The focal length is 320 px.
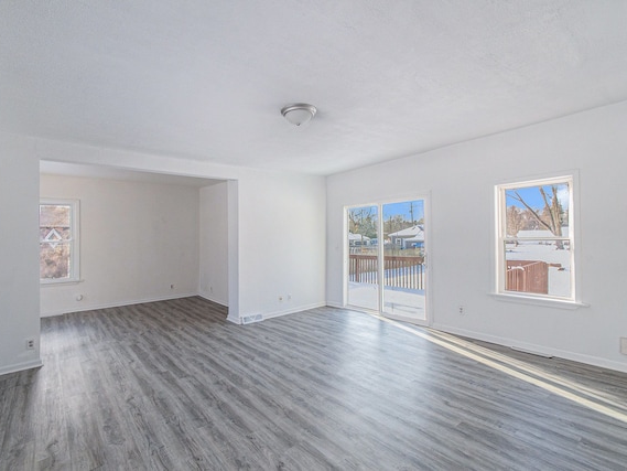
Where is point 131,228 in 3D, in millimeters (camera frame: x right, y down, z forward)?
(-3949, -145, 6879)

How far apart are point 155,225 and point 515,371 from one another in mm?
7056

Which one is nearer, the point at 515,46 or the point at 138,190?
the point at 515,46

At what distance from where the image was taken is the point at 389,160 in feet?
17.2

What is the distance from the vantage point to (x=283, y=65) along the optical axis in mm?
2251

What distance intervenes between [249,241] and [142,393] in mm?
2923

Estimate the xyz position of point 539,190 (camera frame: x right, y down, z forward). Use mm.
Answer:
(2668, -535, 3812)

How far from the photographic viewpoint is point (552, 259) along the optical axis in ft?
12.2

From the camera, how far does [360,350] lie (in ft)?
12.9

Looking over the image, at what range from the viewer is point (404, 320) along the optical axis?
5.09 meters

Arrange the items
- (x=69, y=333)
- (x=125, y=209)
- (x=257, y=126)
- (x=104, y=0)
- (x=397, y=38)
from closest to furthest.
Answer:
(x=104, y=0)
(x=397, y=38)
(x=257, y=126)
(x=69, y=333)
(x=125, y=209)

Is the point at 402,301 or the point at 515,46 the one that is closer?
the point at 515,46

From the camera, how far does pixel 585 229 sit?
337cm

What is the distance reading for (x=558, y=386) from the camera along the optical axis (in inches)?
114

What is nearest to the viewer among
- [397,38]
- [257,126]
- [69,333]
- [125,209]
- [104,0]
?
[104,0]

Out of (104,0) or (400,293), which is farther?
(400,293)

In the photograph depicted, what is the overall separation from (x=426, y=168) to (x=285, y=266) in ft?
9.63

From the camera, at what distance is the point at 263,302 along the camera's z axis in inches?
221

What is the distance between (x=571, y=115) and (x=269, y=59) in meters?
3.26

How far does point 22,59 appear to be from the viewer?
2.08 meters

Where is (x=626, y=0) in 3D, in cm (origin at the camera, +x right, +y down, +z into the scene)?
(168, -126, 174)

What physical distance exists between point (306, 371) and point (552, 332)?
2.76m

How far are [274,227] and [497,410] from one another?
13.7 feet
